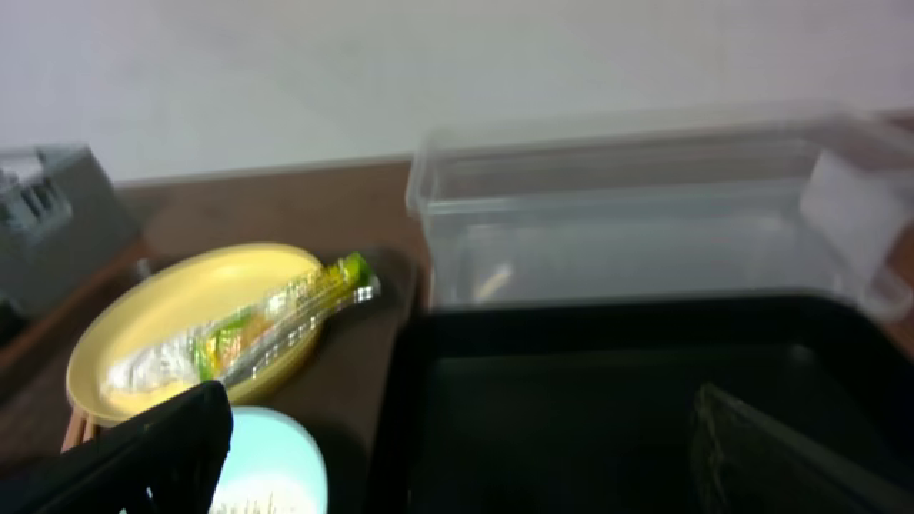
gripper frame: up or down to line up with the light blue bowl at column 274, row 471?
down

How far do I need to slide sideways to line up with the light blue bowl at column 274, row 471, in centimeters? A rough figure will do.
9 centimeters to the left

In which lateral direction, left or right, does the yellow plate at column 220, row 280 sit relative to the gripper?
left

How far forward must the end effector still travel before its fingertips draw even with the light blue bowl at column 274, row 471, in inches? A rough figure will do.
approximately 4 inches

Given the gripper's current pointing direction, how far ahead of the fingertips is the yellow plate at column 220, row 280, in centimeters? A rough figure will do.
approximately 29 centimeters

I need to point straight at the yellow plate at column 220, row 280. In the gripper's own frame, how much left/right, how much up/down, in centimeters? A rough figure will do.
21 centimeters to the left, 12 centimeters down

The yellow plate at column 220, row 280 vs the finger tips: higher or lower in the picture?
higher

